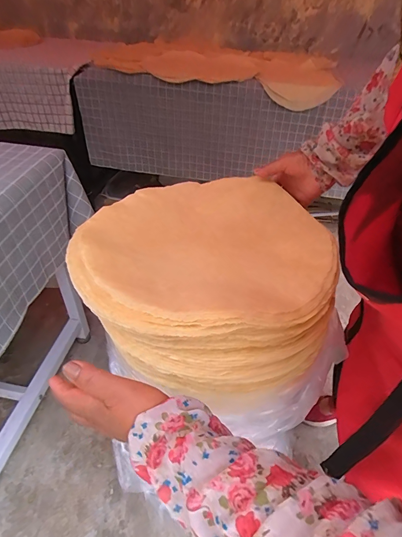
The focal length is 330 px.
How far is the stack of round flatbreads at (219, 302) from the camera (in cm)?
51.8
